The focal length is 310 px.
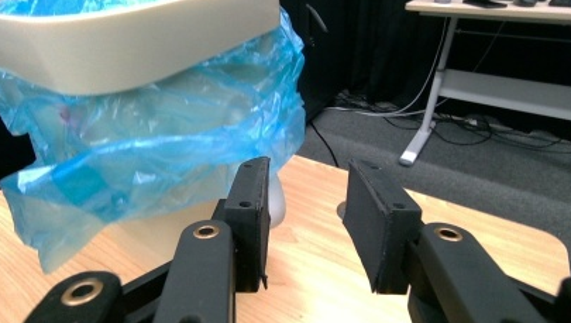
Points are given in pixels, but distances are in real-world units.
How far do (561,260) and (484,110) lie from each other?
1778 mm

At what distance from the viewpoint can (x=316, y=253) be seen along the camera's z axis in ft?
1.28

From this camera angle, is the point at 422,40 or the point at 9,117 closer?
the point at 9,117

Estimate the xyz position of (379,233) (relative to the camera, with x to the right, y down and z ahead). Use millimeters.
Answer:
(24, 18, 77)

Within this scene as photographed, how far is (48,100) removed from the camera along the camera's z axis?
0.519 ft

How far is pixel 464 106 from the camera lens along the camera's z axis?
6.232 feet

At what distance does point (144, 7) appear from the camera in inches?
5.43

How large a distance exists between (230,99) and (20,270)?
40.6 cm

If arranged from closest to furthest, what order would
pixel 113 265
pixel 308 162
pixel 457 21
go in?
pixel 113 265
pixel 308 162
pixel 457 21

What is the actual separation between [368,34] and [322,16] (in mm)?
509

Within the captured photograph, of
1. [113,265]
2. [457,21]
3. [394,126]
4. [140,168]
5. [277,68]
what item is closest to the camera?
[140,168]

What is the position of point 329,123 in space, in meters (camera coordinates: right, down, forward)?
(0.276, -0.240, 1.941)

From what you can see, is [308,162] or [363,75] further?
[363,75]

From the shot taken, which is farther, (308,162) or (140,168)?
(308,162)

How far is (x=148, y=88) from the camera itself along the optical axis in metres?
0.15

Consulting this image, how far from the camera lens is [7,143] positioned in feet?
2.92

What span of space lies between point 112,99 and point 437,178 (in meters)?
1.55

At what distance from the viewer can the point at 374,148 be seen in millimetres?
1693

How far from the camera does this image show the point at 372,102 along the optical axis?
212.2 centimetres

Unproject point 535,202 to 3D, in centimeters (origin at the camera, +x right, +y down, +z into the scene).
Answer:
(106.6, 17.5, 131.2)

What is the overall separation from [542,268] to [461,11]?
1.05 metres

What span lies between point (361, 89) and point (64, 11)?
217.8 centimetres

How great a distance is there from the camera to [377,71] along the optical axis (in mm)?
2004
